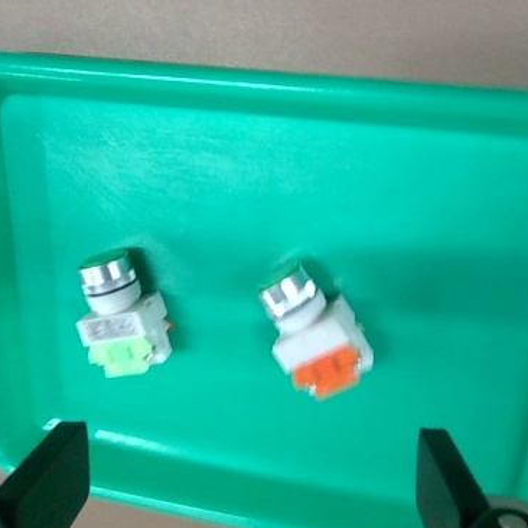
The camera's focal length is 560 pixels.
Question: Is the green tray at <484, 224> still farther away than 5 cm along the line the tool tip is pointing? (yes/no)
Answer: Yes.

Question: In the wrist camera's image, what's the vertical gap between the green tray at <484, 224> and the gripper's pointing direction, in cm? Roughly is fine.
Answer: Nudge it 6 cm up.

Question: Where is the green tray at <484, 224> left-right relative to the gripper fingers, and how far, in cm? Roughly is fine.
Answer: Close to 10 cm right.

